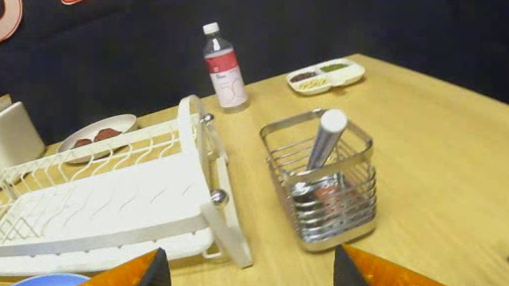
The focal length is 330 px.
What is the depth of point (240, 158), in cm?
46.7
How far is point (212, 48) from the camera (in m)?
0.594
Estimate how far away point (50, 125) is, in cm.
88.9
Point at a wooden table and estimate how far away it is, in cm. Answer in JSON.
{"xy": [465, 178], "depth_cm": 27.7}
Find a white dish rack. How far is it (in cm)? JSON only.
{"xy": [97, 203], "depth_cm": 41.7}
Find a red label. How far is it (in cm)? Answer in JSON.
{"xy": [226, 64], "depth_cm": 59.5}
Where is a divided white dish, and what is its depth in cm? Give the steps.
Location: (326, 75)
Edges: (290, 87), (362, 66)
Apparent size = √((362 − 290)² + (87 − 66)²) = 75 px
Actual size ≈ 15.0 cm
Depth = focal length × actual size ÷ apparent size = 330 × 15.0 ÷ 75 = 66.0 cm
